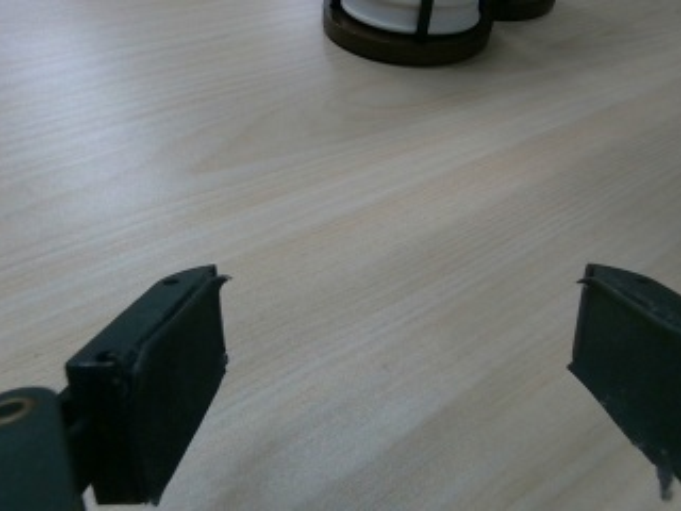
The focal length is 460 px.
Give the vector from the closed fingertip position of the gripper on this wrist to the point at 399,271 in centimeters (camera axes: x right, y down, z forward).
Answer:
(0.5, -0.2, 4.8)

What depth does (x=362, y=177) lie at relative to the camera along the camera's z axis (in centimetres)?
19.5

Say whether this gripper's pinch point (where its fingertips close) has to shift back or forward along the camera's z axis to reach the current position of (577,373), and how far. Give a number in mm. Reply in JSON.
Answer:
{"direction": "back", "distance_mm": 20}

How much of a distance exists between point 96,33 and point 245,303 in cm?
22.1

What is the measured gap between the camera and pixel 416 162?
203mm

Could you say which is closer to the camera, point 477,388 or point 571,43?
point 477,388

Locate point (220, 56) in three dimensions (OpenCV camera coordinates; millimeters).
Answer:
(-67, -111, 261)

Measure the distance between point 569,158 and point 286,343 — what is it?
15.9cm

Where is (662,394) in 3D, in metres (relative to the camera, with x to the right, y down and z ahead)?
(0.051, 0.022, 0.070)

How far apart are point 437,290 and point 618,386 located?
0.078m

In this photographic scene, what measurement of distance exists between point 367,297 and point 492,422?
0.178 ft

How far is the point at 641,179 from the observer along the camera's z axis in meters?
0.201

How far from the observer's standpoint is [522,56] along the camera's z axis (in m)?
0.278

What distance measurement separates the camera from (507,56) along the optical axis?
27.7 cm

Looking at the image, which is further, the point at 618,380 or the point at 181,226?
the point at 181,226

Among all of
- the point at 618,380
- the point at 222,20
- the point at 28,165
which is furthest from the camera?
the point at 222,20

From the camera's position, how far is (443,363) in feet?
0.452

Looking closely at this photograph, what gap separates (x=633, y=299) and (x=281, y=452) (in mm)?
89

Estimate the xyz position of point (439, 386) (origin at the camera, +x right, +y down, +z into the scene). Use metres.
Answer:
(0.029, 0.038, 0.133)

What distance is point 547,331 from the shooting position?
146 mm

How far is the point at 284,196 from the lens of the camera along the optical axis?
0.607 ft

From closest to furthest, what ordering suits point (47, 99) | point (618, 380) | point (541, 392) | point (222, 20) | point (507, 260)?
point (618, 380)
point (541, 392)
point (507, 260)
point (47, 99)
point (222, 20)

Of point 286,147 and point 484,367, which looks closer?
point 484,367

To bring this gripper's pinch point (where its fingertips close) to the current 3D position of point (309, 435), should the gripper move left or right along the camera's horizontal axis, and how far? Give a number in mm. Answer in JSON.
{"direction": "left", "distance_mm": 23}

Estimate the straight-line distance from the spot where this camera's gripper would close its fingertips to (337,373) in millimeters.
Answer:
38

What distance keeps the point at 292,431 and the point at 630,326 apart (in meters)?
0.085

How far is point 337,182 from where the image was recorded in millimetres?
192
